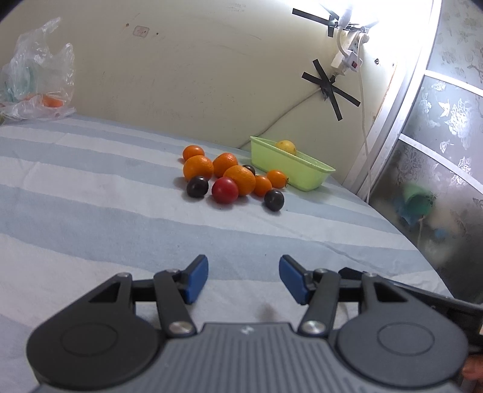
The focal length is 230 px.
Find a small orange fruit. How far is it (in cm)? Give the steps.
Location: (242, 176)
Edge pixels: (231, 166), (252, 191)
Apparent size = sqrt((252 - 231)**2 + (191 - 166)**2) = 33 px
True size ~ 4.1 cm
Depth = focal length * true size / apparent size = 230 * 4.1 / 33 = 28.6 cm
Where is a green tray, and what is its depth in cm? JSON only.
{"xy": [305, 172], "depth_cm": 39.3}
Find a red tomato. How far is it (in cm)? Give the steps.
Location: (223, 190)
Edge pixels: (211, 190), (238, 190)
Apparent size = 238 - 211 = 27 px
True size ~ 3.1 cm
Depth = focal length * true size / apparent size = 230 * 3.1 / 27 = 26.4 cm
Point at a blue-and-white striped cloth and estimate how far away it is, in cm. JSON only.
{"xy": [94, 202], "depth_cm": 17.8}
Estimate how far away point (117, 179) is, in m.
0.224
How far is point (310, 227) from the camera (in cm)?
30.1
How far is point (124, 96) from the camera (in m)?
0.414
